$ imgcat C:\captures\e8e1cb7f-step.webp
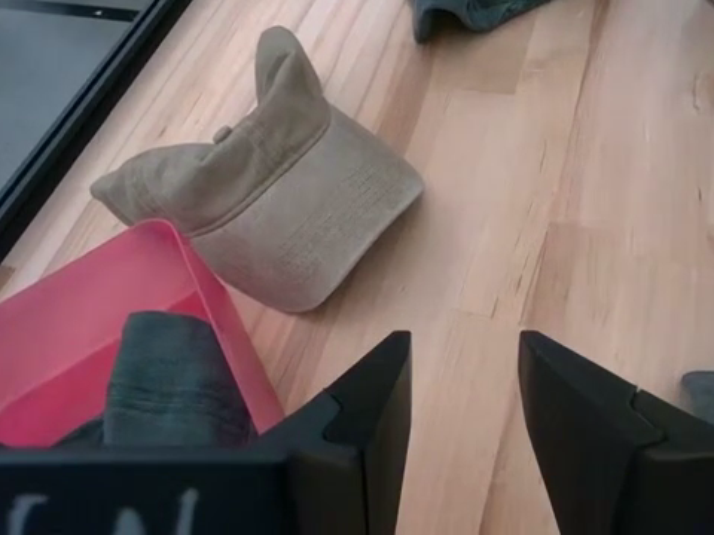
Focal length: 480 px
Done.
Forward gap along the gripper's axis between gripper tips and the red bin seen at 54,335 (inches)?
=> 6.6 in
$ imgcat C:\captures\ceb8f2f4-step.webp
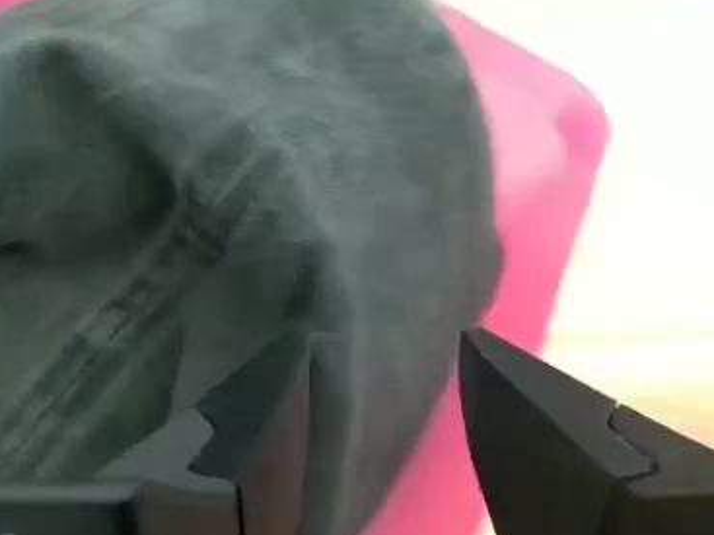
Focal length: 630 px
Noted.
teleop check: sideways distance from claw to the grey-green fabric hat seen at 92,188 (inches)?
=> Left by 2.5 in
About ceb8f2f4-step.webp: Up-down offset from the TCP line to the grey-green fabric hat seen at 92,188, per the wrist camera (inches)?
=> Up by 0.8 in
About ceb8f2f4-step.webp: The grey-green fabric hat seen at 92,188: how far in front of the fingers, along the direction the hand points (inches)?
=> 1.6 in
